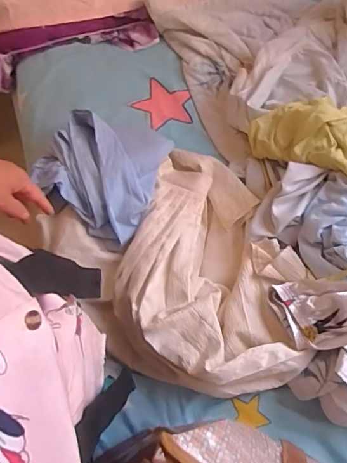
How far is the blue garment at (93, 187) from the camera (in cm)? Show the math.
Endpoints: (149, 129), (91, 235)
Physical span ≈ 23.4 cm
Apparent span = √((149 − 91)² + (235 − 129)²) = 121 px
Focal length ≈ 430 px
Depth = focal length × physical span / apparent span = 430 × 23.4 / 121 = 83.2 cm
